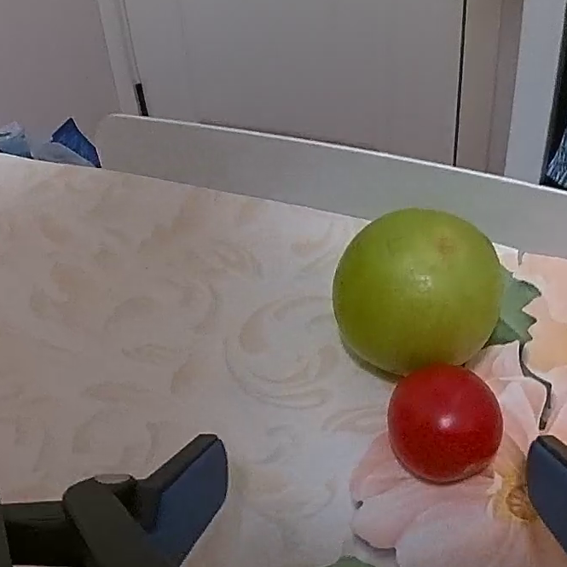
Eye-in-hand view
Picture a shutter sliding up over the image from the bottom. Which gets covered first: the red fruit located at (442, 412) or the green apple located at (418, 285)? The red fruit.
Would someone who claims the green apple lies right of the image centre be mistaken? No.
